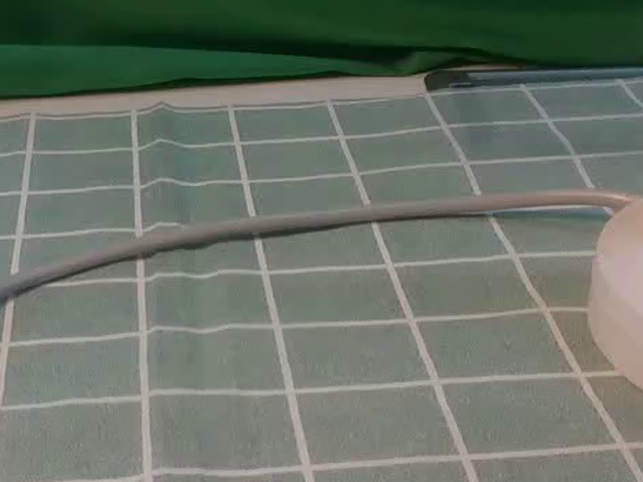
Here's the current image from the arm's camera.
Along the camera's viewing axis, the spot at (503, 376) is 434 mm out.
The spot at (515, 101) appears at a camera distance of 656 mm.
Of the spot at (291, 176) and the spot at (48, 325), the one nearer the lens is the spot at (48, 325).
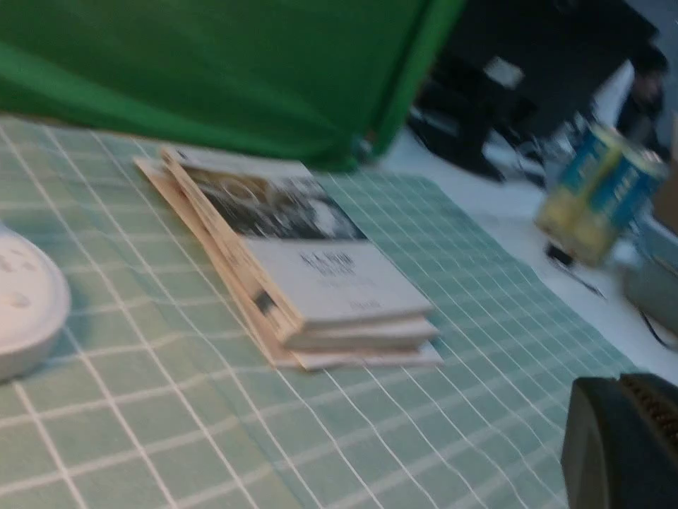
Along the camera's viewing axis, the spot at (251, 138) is 834 mm out.
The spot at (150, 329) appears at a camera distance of 509 mm.
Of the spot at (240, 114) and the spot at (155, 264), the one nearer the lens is the spot at (155, 264).
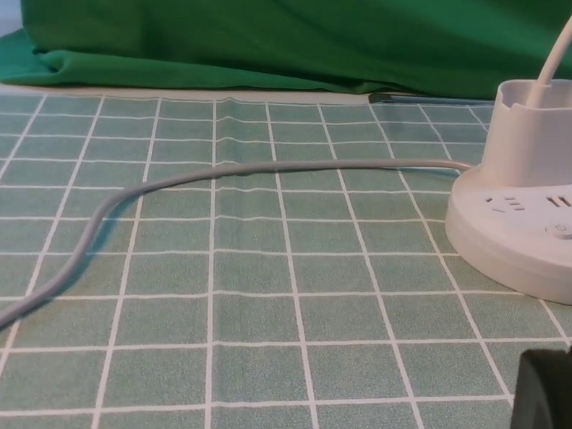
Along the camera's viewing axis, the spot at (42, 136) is 549 mm out.
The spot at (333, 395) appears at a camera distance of 320 mm.
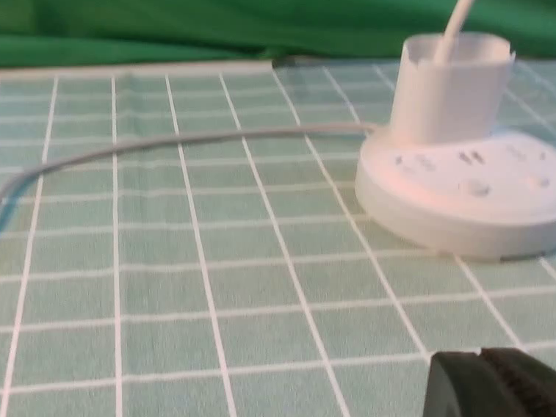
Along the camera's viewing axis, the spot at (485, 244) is 391 mm out.
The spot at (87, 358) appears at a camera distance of 314 mm.
